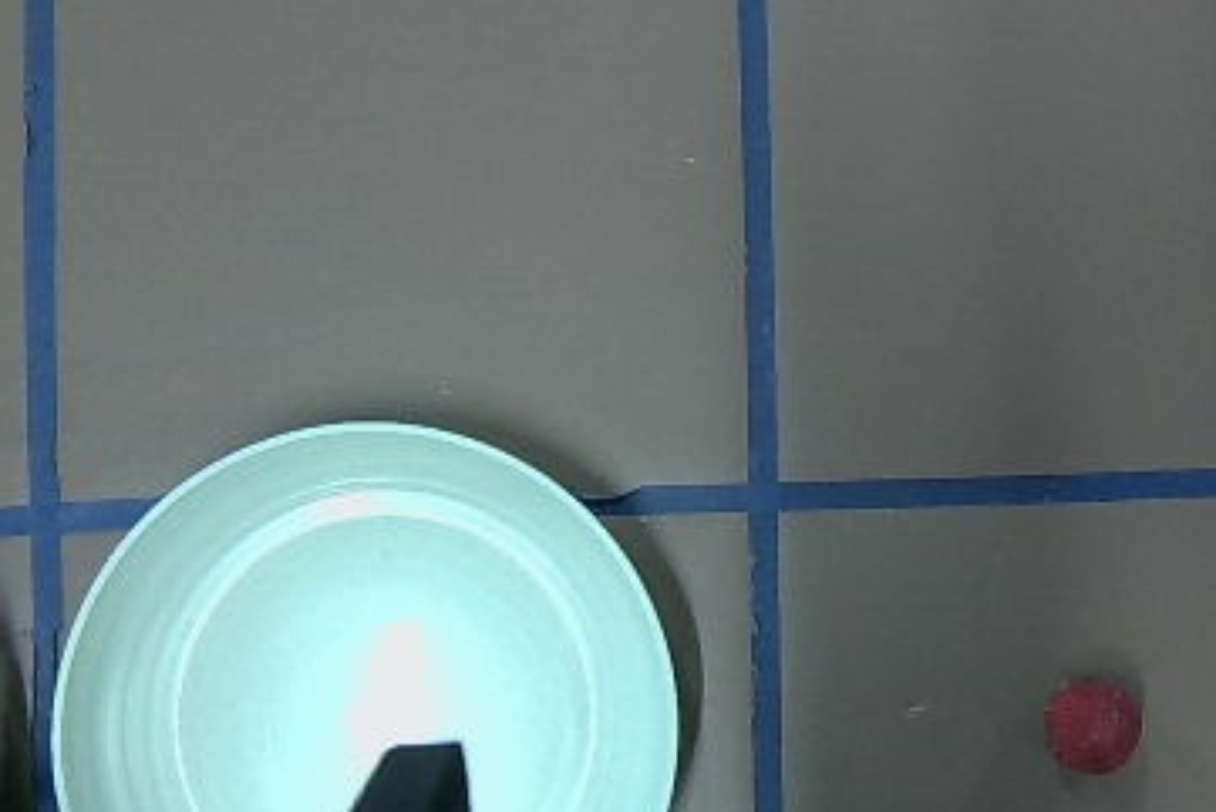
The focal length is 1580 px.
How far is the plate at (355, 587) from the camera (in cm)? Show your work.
Actual size ≈ 19.3 cm
Opposite edges: (70, 639), (670, 780)
Apparent size = √((670 − 70)² + (780 − 639)²) = 616 px
Distance = focal length × actual size ÷ apparent size = 1580 × 19.3 ÷ 616 = 49.5 cm
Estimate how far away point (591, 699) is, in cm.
51.6
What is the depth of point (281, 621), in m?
0.514
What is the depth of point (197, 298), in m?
0.520
